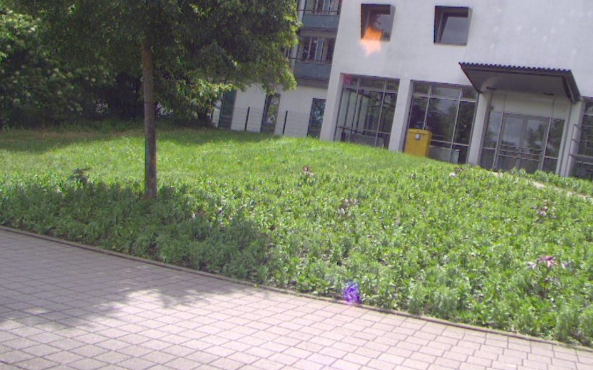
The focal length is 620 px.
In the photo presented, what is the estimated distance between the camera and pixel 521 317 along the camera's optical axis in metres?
6.13

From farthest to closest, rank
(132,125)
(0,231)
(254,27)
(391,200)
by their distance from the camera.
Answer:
1. (132,125)
2. (391,200)
3. (254,27)
4. (0,231)

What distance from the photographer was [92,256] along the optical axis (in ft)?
25.2

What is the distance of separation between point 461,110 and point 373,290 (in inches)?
1127

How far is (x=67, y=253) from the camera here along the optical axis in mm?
7720

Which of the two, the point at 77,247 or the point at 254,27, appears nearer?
the point at 77,247

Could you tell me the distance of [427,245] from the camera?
30.0ft

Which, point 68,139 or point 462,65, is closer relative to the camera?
point 68,139

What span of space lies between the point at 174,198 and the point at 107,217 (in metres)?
2.05

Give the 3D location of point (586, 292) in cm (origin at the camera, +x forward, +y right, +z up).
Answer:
(729, 353, -126)

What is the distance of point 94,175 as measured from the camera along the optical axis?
1365 centimetres

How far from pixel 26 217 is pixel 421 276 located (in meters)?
5.58

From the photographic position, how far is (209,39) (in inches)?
369

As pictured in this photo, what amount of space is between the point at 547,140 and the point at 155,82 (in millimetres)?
18460

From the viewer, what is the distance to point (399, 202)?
11752mm

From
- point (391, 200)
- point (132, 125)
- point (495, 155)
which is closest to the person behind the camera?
point (391, 200)

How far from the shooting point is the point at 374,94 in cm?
3295

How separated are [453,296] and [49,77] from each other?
18159 mm

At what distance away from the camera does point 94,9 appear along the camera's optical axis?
34.4 feet

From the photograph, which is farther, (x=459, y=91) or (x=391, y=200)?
(x=459, y=91)

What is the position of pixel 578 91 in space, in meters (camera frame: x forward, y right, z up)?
(23.06, 10.84, 3.46)

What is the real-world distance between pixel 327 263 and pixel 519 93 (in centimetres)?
2006

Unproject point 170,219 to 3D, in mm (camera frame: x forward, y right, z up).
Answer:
(9489, -1890, -493)
